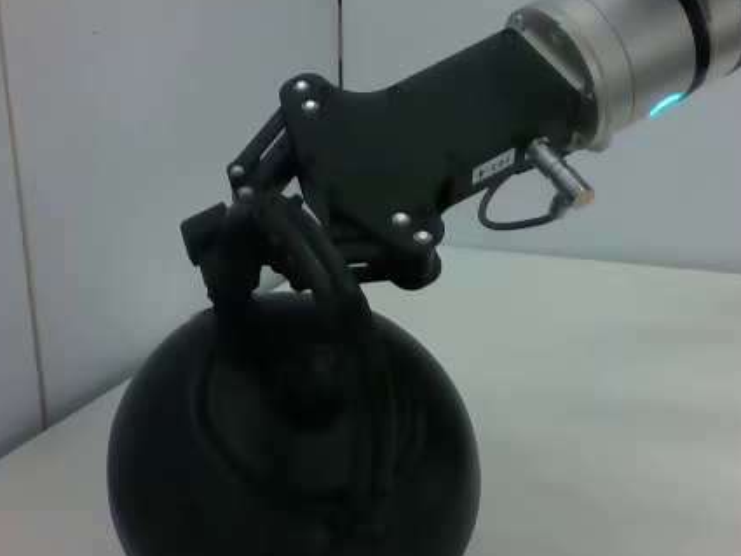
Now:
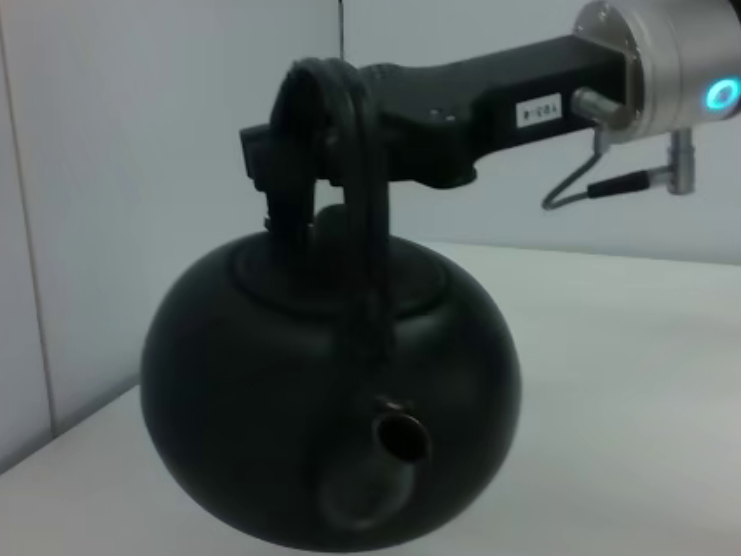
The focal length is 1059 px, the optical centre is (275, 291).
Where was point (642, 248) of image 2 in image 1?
[637, 257]
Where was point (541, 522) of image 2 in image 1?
[526, 526]
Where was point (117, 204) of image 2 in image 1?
[114, 198]
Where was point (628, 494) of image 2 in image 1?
[613, 500]
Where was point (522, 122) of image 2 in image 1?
moved
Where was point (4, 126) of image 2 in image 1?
[3, 117]
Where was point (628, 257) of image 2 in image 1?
[623, 265]
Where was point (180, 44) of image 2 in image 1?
[181, 40]
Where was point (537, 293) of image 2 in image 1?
[531, 299]
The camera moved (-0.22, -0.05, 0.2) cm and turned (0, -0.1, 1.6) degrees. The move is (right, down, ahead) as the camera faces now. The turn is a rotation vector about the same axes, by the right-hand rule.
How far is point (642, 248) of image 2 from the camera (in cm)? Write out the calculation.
Same point in image 1: (637, 257)
Lens distortion: small
Corrected for the turn = (637, 257) rotated by (0, 0.1, -1.6) degrees = (638, 247)
Shift in x = 638 - 642 = -4 px, too small to triangulate
Estimated depth ≈ 84.5 cm
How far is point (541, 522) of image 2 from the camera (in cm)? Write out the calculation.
Same point in image 1: (526, 526)
Lens distortion: small
Corrected for the turn = (526, 526) rotated by (0, 0.1, -1.6) degrees = (534, 519)
Shift in x = 534 - 541 = -7 px, too small to triangulate
Estimated depth ≈ 48.3 cm
